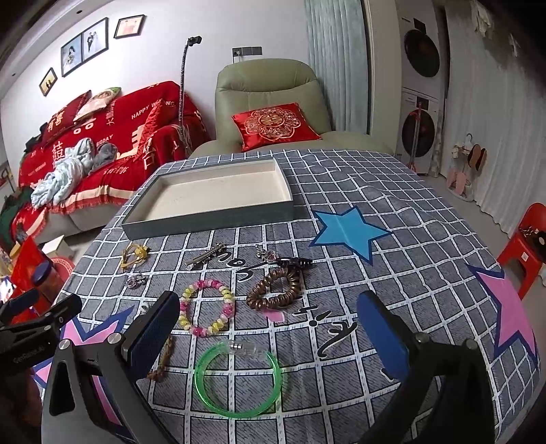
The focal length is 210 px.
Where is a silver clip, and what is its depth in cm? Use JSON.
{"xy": [220, 247], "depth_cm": 28.1}
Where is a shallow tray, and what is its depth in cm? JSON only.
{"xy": [238, 193], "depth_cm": 40.1}
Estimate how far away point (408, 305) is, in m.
0.185
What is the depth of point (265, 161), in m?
0.464
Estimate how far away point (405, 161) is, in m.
1.544
